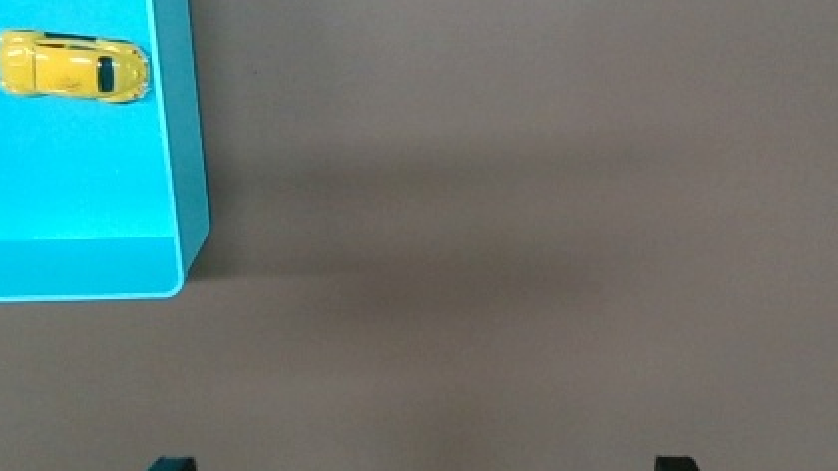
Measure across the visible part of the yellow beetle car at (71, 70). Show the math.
True span ≈ 4.4 cm
Endpoints: (70, 95), (74, 36)
Apparent span = √((74 - 70)² + (95 - 36)²) = 59 px
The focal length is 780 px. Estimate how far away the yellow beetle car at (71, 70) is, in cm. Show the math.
Depth = focal length · true span / apparent span = 780 · 4.4 / 59 = 58.2 cm
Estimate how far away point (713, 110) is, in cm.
62.2
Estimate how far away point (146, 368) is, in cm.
65.6
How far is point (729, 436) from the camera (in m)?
0.702
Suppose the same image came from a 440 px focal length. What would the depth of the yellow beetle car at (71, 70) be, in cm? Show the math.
Depth = focal length · true span / apparent span = 440 · 4.4 / 59 = 32.8 cm
